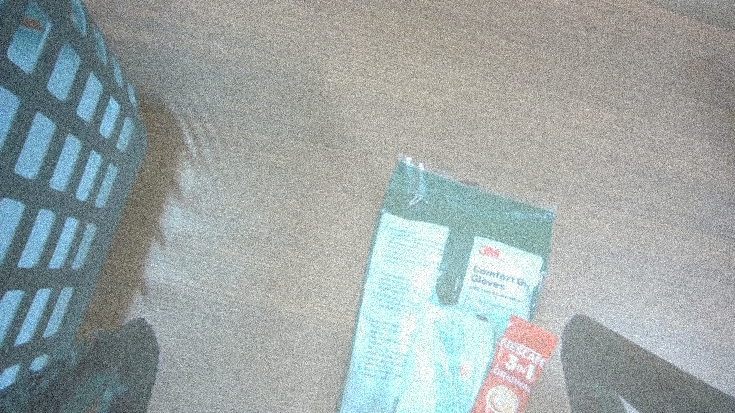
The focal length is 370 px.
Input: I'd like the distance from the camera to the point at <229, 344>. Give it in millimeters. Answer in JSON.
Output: {"estimate_mm": 257}
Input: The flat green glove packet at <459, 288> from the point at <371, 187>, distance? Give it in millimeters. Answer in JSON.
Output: {"estimate_mm": 102}
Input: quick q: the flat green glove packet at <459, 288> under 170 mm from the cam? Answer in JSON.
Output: {"estimate": false}
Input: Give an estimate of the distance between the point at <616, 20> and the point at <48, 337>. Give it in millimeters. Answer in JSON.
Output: {"estimate_mm": 519}
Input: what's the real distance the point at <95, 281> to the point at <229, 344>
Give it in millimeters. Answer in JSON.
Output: {"estimate_mm": 100}
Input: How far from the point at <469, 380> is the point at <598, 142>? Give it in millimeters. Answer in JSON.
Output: {"estimate_mm": 246}
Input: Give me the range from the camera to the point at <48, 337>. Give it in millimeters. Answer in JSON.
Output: {"estimate_mm": 195}
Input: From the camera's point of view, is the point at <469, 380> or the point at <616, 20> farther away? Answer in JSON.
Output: {"estimate": "point at <616, 20>"}
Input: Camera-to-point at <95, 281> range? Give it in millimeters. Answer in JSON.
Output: {"estimate_mm": 252}
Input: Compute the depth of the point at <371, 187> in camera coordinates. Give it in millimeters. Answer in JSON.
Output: {"estimate_mm": 296}
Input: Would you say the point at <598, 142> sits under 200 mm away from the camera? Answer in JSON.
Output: {"estimate": false}
